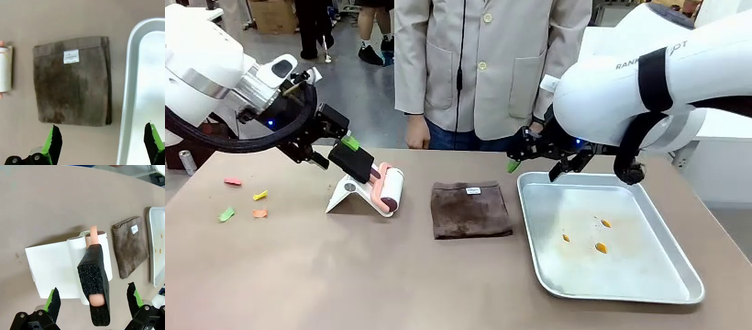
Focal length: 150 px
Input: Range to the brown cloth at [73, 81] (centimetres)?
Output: 28.9
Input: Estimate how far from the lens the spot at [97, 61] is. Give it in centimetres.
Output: 26.6
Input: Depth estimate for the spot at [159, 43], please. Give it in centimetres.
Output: 23.0
